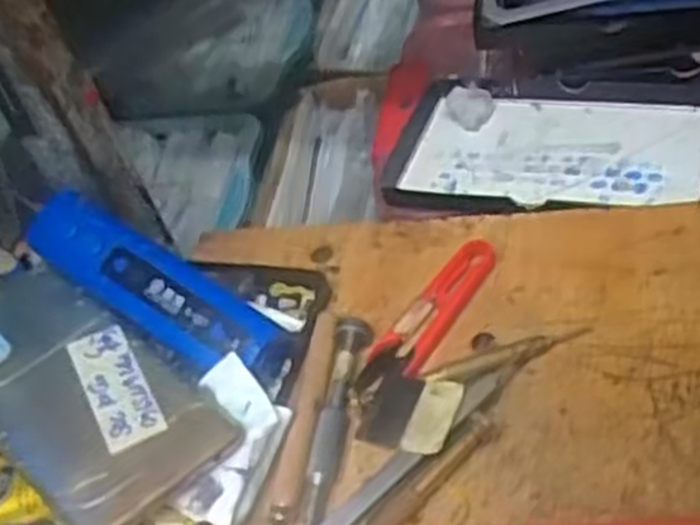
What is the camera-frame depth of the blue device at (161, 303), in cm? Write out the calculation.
Edges: (38, 208), (282, 379)
Real size parallel to the image plane ≈ 13.6 cm
Size in the image = √((282 − 38)² + (379 − 208)²) = 298 px
Focal length ≈ 960 px
Distance from the camera = focal length × real size ÷ size in the image = 960 × 13.6 ÷ 298 = 43.8 cm
